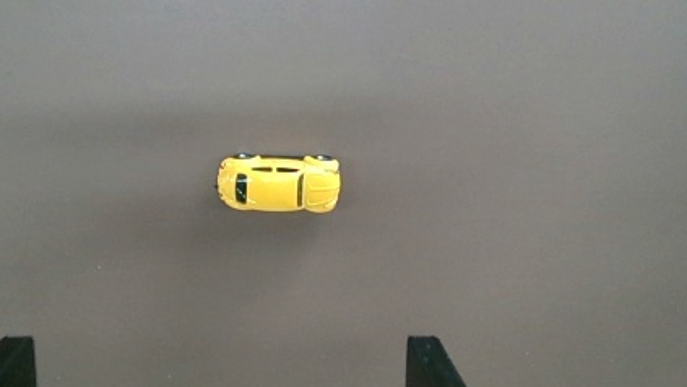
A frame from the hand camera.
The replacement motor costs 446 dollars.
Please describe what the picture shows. The picture shows a yellow toy car on a plain greyish-brown surface, with two dark gripper tips visible at the bottom edge.
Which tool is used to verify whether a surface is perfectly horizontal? A spirit level.
you're the gripper. is the small rounded yellow beetle car at pixel [278, 184] less than 50 centimeters from your fingertips? Format: JSON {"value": true}
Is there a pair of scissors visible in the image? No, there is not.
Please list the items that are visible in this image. A yellow toy car and two dark gripper tips.
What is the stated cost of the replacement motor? The replacement motor costs 446 dollars.
